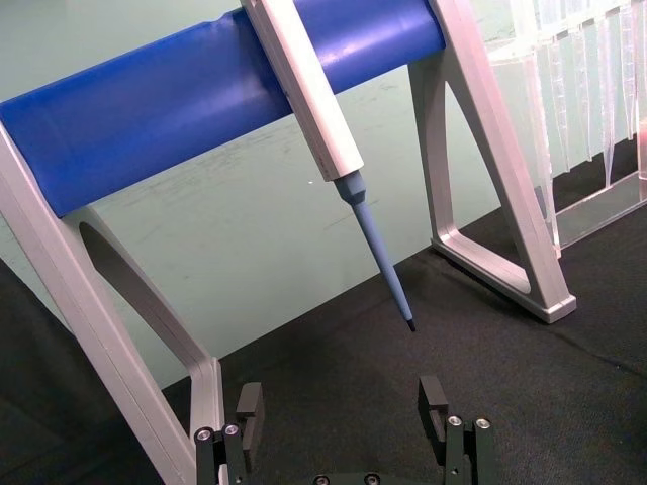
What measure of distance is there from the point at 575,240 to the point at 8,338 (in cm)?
67.7

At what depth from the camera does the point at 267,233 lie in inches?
27.18

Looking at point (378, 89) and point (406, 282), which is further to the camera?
point (378, 89)

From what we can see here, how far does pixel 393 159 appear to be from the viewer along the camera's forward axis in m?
0.731

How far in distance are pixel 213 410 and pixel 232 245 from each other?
378 millimetres

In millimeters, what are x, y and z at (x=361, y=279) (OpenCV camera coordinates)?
(70, 83, 767)

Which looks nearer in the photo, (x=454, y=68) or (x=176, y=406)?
(x=454, y=68)

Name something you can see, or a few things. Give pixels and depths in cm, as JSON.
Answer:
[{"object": "blue stand", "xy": [153, 112], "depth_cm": 23.5}]

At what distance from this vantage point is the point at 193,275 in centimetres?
67.1

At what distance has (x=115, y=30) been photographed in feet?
1.811

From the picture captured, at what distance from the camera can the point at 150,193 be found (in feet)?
2.024

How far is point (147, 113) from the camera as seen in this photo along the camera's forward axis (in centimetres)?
23.5

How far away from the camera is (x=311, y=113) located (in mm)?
219

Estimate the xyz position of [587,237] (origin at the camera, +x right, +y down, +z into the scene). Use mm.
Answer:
(231, 1, 346)

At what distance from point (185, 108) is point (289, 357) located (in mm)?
236

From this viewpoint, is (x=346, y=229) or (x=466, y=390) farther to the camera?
(x=346, y=229)

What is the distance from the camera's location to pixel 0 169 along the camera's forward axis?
0.220 m

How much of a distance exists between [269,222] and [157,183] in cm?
18.9
